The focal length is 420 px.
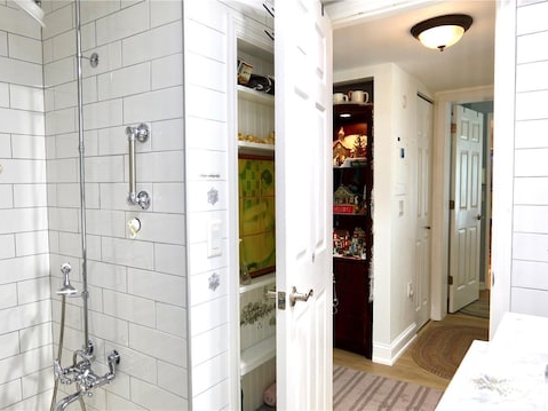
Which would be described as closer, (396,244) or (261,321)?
(261,321)

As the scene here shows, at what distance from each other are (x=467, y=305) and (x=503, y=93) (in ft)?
12.3

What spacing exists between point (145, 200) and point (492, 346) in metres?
1.19

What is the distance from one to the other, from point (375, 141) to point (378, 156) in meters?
0.11

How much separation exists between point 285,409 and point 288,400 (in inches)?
1.2

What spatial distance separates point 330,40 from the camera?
196cm

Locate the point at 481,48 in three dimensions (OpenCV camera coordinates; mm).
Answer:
(1339, -1019, 2853)

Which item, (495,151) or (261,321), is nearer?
(495,151)

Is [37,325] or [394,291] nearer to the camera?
[37,325]

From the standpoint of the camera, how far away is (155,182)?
154 centimetres

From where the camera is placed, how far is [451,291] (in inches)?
174

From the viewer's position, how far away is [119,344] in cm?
172

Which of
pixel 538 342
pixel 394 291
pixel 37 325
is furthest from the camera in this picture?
pixel 394 291

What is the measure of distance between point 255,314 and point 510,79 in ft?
4.48

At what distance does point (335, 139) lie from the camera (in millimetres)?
3441

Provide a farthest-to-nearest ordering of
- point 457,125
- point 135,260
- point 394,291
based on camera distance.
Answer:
point 457,125
point 394,291
point 135,260

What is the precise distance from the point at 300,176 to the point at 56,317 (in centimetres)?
141

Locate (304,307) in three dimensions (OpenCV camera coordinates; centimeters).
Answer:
(11, 38, 159)

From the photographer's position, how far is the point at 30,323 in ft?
6.35

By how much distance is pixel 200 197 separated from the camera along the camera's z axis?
1.51 metres

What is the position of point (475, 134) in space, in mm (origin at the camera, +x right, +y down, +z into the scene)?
(2123, -752, 4647)

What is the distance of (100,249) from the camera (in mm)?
1759

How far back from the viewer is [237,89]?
1.68 m
